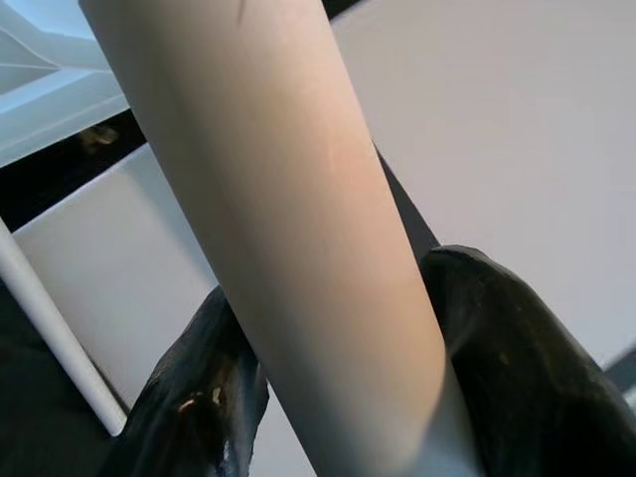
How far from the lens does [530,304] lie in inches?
2.52

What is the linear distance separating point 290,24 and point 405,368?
5.5 cm

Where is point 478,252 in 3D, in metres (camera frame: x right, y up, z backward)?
(0.031, -0.004, -0.077)

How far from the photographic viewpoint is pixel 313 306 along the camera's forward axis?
0.203 feet

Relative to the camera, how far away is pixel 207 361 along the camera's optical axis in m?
0.060

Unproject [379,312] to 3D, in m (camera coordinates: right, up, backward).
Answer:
(0.010, -0.012, -0.063)

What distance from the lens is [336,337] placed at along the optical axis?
0.063 m

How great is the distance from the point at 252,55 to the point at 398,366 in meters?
0.051

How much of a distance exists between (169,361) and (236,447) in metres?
0.017

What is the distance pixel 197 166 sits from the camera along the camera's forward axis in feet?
0.193

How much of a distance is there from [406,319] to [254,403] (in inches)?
1.14

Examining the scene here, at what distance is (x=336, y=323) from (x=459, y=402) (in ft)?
0.081

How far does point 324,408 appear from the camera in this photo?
0.217 feet

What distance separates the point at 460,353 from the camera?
6.5 centimetres

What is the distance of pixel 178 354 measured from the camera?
0.204 feet

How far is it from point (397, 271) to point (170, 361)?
0.038 metres

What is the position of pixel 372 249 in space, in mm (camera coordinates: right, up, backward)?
(9, -3, -64)

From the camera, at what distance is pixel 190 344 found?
0.205ft
